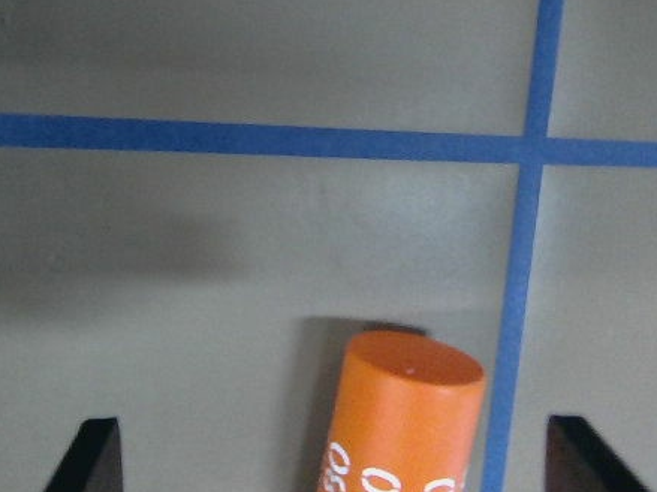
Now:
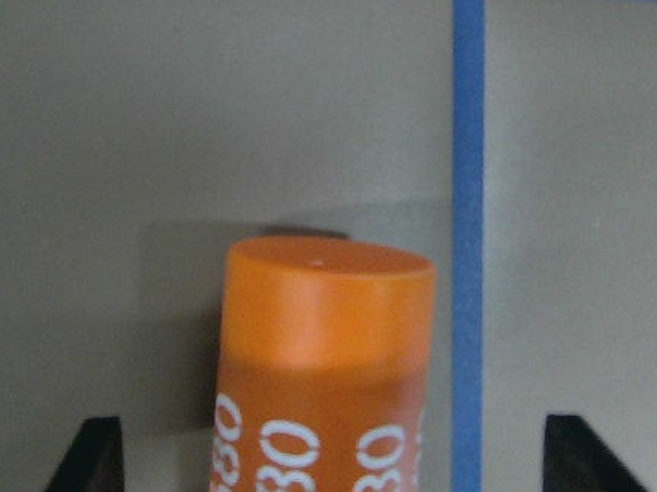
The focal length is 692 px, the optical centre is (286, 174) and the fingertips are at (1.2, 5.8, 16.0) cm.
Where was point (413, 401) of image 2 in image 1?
[462, 463]
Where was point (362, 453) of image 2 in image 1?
out of view
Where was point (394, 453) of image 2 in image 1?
out of view
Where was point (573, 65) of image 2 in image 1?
[608, 216]
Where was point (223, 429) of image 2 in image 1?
[335, 466]
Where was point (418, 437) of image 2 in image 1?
[462, 484]
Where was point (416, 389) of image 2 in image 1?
[465, 456]
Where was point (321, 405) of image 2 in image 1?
[403, 462]
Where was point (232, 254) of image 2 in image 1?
[348, 352]
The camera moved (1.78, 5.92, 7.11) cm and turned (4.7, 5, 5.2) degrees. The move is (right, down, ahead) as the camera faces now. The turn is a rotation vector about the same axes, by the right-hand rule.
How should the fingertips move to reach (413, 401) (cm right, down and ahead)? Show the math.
In image 1: (462, 463)
Lens distortion: small
Corrected for the turn = (462, 463) rotated by (-4.7, -5, -5.2) degrees = (433, 510)
Shift in y = 510 − 401 = 109 px
Pixels from centre = 510 − 174 = 336 px
Depth = (focal length × move down − pixels from centre × move ahead) / shift = (692 × 5.92 − 336 × 7.11) / 109 = (4096.64 − 2388.96) / 109 = 1707.68 / 109 = 15.7 cm
Right of the camera = (x − centre x) × depth / focal length = (413 − 286) × 15.7 / 692 = 2.9 cm
Down from the camera = (y − centre y) × depth / focal length = (401 − 174) × 15.7 / 692 = 5.2 cm
From the fingertips = (right, down, depth) − fingertips = (2.9, 5.2, 15.7) − (1.2, 5.8, 16.0) = (1.7, -0.6, -0.3) cm
Is that point where the fingertips would close? yes
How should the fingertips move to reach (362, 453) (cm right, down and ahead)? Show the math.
In image 1: out of view, so can't triangulate
Depth ≈ 14.3 cm
Right of the camera = (x − centre x) × depth / focal length = (362 − 286) × 14.3 / 692 = 1.6 cm
Down from the camera = (y − centre y) × depth / focal length = (453 − 174) × 14.3 / 692 = 5.8 cm
From the fingertips = (right, down, depth) − fingertips = (1.6, 5.8, 14.3) − (1.2, 5.8, 16.0) = (0.4, 0.0, -1.7) cm
Is that point where the fingertips would close? yes
